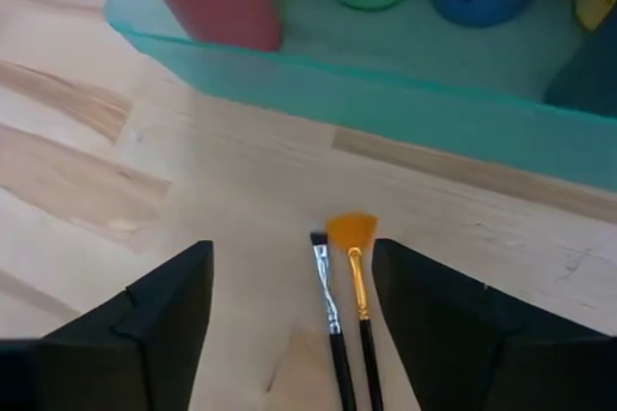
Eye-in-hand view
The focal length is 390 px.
Input: What lateral direction in this image must the paintbrush at pixel (x=352, y=227) travel to become aligned with the gripper?
Output: left
Input: Can you tell me whether the silver ferrule at pixel (x=319, y=249) is more than 50 mm from the gripper's fingertips in a straight line? (Y/N)
Output: Y.
Input: i'm wondering: would 40 mm forward leave the fingertips short of the paintbrush at pixel (x=352, y=227)? (Y/N)
Output: Y.
